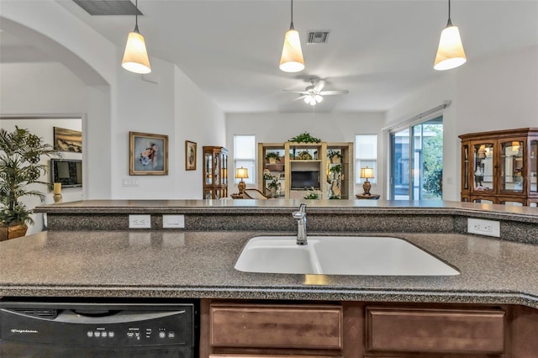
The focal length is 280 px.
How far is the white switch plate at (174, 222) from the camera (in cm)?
166.2
